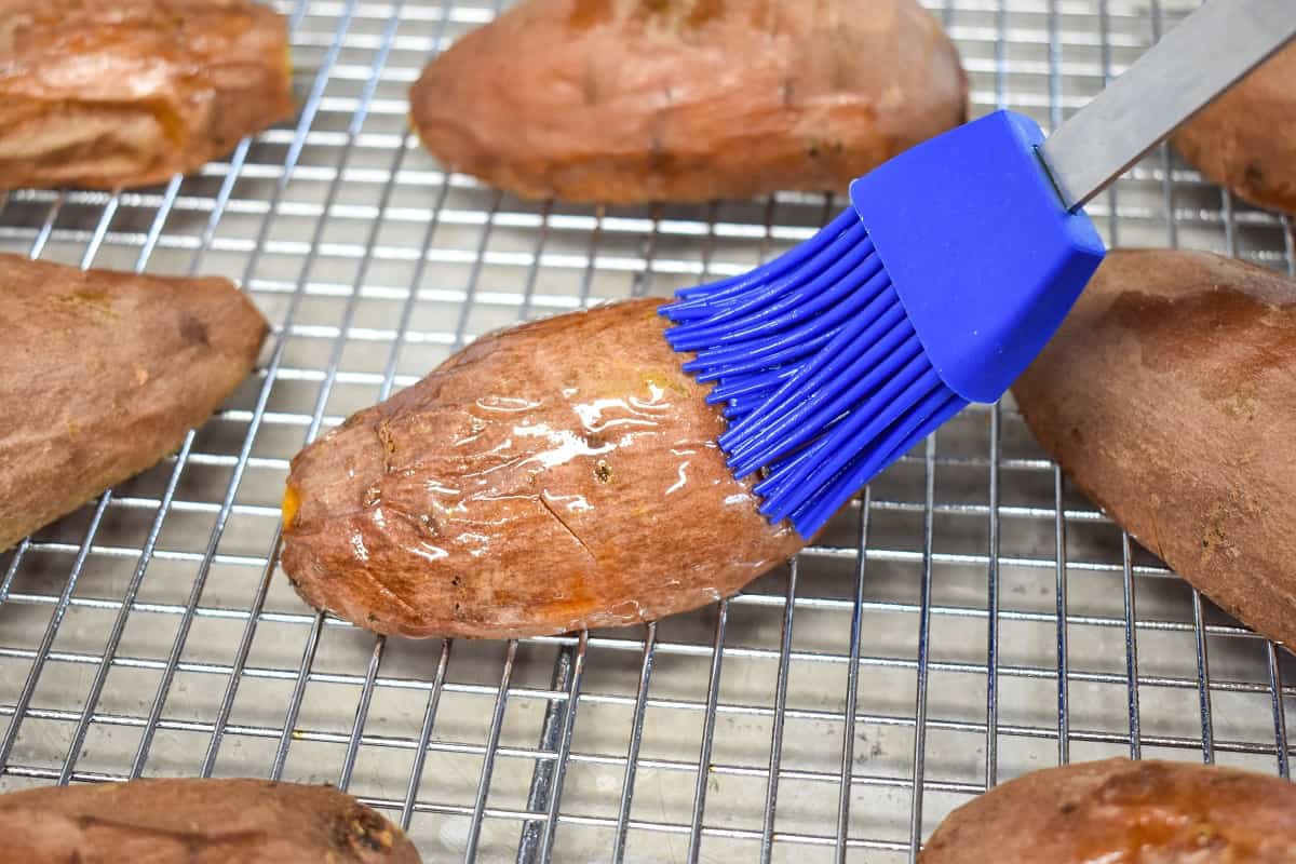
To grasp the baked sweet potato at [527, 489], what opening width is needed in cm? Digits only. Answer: 5.8
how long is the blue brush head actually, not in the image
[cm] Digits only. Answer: 8.0
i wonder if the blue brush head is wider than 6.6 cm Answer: no
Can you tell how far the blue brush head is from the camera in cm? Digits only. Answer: 38.7
